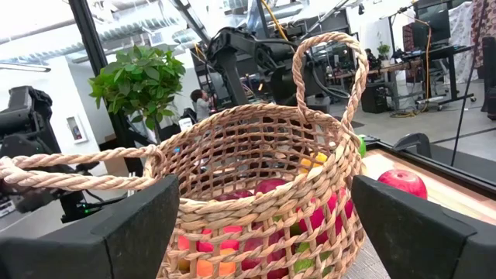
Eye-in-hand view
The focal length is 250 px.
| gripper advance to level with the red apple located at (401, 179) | 0.25 m. |
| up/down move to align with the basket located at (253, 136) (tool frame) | Down: 0.10 m. |
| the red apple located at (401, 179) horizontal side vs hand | Right. |
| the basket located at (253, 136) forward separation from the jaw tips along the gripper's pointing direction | 0.35 m. |
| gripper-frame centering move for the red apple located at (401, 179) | Right: 0.24 m; down: 0.14 m. |
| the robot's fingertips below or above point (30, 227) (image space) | Above. |
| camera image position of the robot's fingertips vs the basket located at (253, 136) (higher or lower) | Lower. |
